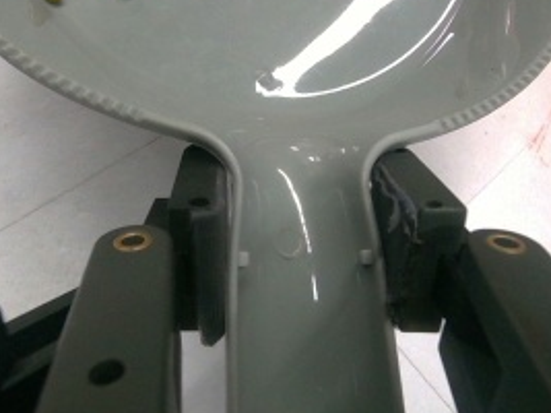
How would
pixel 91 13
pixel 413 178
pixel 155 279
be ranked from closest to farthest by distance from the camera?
pixel 155 279 → pixel 413 178 → pixel 91 13

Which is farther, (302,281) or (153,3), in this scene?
(153,3)

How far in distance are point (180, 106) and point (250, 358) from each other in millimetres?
62

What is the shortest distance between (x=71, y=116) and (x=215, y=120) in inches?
2.99

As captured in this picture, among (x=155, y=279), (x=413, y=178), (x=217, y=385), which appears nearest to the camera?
(x=155, y=279)

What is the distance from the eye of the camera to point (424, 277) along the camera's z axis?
0.08 metres

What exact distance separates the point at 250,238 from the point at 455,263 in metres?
0.04

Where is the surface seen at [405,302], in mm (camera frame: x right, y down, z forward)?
(23, 17, 81)

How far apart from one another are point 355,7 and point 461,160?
0.295 ft

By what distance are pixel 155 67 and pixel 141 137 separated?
2.09 inches

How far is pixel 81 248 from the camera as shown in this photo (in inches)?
5.48

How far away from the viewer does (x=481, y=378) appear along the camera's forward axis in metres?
0.07

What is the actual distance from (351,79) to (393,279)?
59 millimetres

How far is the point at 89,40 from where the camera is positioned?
0.11 meters

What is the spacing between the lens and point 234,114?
0.364 ft

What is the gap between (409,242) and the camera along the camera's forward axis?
0.08 m

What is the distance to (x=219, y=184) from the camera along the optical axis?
8.5 cm

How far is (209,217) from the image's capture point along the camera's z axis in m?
0.08

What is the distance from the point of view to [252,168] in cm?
9.6

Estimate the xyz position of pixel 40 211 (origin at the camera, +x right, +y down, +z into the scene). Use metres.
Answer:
(-0.075, 0.002, 0.141)

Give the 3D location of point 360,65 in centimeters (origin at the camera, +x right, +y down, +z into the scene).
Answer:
(2.2, -3.7, 12.0)

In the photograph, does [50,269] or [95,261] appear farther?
[50,269]
